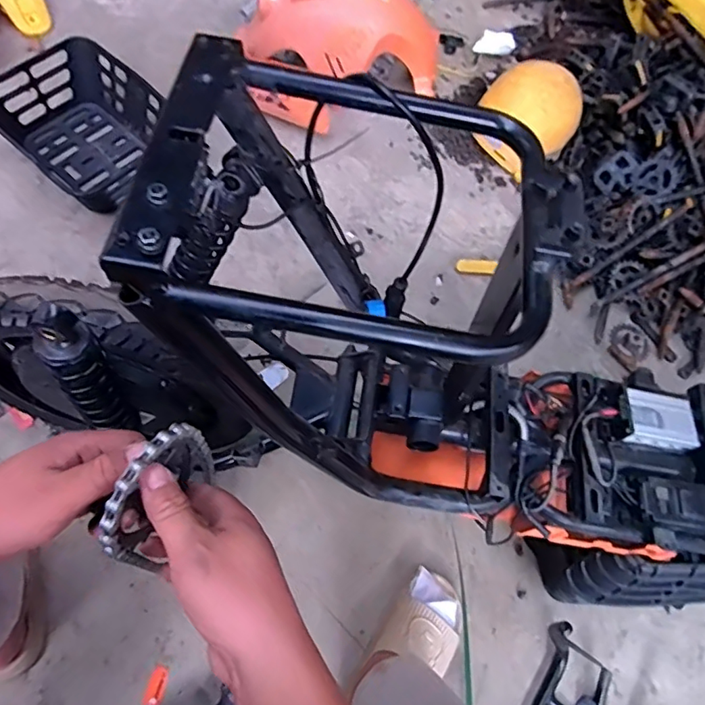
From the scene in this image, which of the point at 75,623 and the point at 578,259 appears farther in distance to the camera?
the point at 578,259

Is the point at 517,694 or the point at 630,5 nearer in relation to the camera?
the point at 517,694

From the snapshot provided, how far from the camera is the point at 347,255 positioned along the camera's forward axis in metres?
0.59

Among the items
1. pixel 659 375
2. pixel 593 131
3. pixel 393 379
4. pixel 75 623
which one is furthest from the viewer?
pixel 593 131

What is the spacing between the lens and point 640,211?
111.1cm

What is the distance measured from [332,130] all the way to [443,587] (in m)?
0.95

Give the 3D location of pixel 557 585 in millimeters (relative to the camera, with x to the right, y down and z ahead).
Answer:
(320, 365, 814)

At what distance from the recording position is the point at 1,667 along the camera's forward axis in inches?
26.33

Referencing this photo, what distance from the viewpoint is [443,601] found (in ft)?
2.63

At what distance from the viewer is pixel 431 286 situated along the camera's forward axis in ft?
3.48

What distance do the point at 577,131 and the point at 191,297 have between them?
1179mm

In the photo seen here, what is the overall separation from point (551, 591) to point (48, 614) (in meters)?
0.76

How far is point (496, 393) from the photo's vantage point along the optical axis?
2.197 feet

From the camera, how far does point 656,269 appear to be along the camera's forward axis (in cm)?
107.2

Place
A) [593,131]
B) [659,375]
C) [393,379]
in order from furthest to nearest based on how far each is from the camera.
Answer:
[593,131] → [659,375] → [393,379]

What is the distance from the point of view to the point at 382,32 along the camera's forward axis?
1123mm

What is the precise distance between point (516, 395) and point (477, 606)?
0.39 metres

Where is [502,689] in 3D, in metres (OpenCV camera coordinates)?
(0.234, 0.527, 0.799)

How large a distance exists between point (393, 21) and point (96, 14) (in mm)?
690

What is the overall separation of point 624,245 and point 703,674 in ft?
2.55

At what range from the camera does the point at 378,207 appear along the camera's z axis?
1133 millimetres

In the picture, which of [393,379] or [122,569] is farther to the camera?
[122,569]

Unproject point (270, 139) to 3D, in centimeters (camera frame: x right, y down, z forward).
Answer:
(-6.9, -17.5, 45.3)
